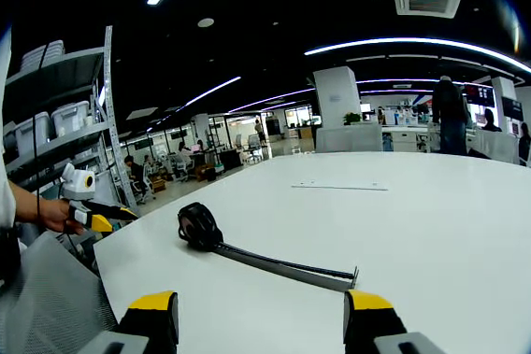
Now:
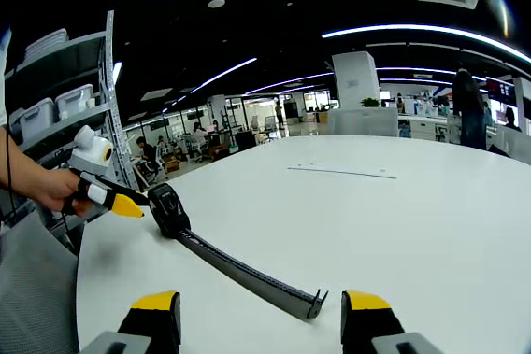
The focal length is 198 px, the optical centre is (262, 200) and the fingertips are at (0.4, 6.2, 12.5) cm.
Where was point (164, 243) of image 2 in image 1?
[197, 255]
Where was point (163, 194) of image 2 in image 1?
[199, 212]
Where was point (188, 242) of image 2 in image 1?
[229, 254]
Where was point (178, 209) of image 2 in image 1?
[212, 225]
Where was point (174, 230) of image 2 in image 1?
[208, 243]
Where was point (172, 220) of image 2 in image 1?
[207, 235]
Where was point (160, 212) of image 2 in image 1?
[194, 228]
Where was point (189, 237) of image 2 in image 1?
[227, 249]
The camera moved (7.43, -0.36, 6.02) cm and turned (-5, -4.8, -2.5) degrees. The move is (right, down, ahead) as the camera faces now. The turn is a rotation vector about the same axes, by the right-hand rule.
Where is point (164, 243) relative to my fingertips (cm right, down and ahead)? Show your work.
Same point in image 1: (197, 255)
Lens distortion: too large to triangulate
Depth by eye ≈ 29.5 cm
Right of the camera ≈ -16.3 cm
Down from the camera ≈ 7.1 cm
Offset = (right, down, depth) - fingertips = (-16.3, 7.1, 29.5) - (0.4, 6.2, 12.5) = (-16.7, 0.9, 17.0) cm
Would closing now pinch that exact spot? no
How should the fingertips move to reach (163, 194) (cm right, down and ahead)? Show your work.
Same point in image 1: (199, 212)
Lens distortion: too large to triangulate
Depth by eye ≈ 29.7 cm
Right of the camera ≈ -16.3 cm
Down from the camera ≈ -1.0 cm
Offset = (right, down, depth) - fingertips = (-16.3, -1.0, 29.7) - (0.4, 6.2, 12.5) = (-16.7, -7.2, 17.2) cm
Would closing now pinch that exact spot? no
